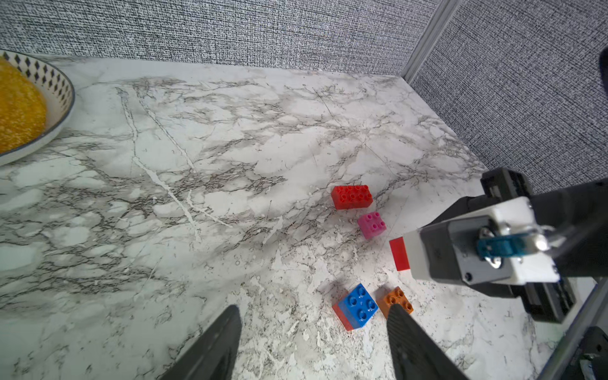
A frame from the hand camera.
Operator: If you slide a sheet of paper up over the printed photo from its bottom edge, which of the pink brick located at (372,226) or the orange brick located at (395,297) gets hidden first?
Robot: the orange brick
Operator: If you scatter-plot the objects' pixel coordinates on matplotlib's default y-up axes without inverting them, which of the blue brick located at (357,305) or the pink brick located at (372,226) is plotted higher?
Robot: the blue brick
